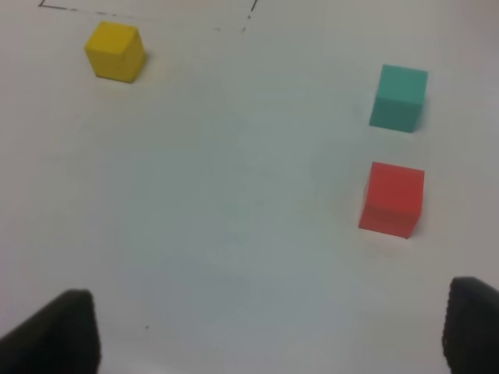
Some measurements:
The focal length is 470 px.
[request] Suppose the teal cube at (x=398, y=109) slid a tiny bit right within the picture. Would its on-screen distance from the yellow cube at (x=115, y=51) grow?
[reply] yes
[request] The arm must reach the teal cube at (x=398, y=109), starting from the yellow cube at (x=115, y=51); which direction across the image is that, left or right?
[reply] right
